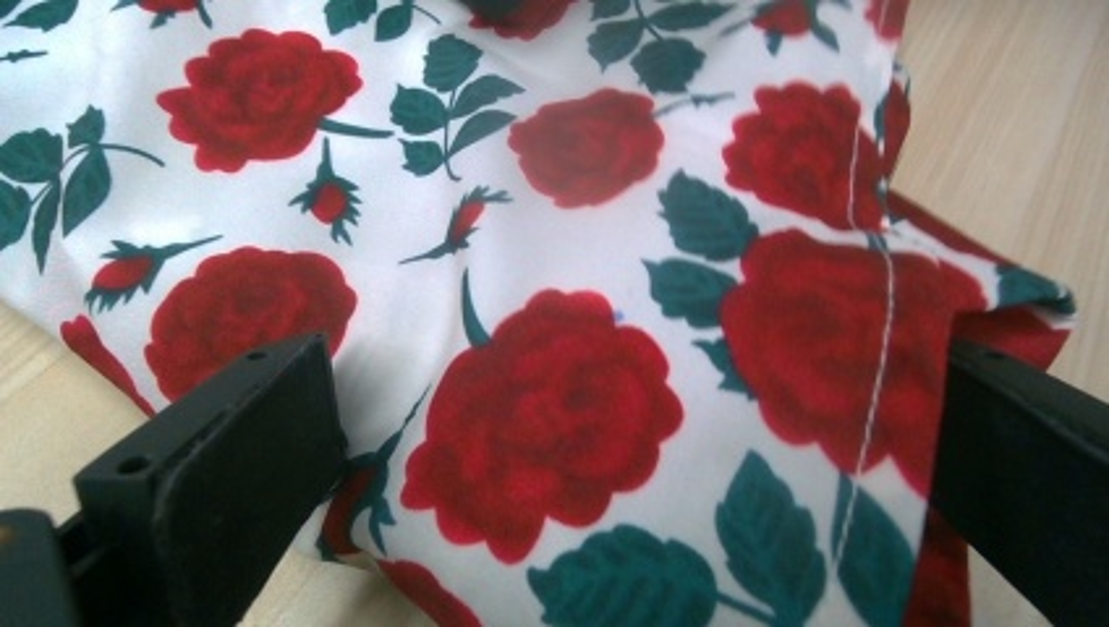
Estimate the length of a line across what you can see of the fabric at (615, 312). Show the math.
Actual size: about 18.6 cm
Edges: (22, 312), (1071, 312)
Apparent size = 1071 - 22 = 1049 px
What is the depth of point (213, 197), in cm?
11.0
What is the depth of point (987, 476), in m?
0.068
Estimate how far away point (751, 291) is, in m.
0.086
